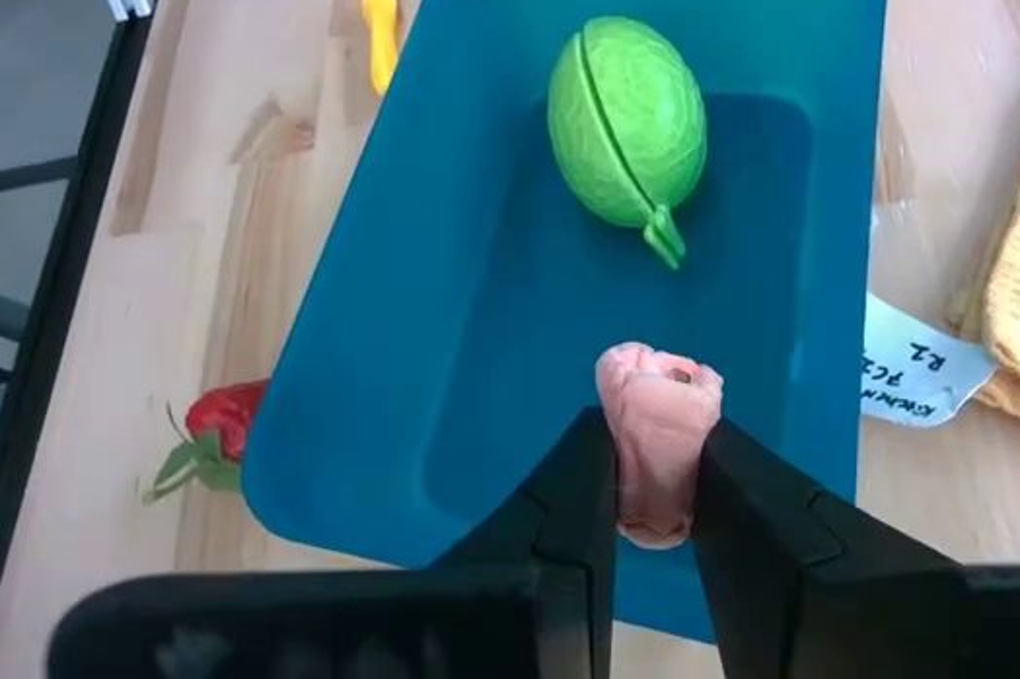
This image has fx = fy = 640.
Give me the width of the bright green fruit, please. 1.9 inches.
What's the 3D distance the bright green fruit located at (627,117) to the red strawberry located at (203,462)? 6.3 inches.
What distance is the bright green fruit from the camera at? 7.1 inches.
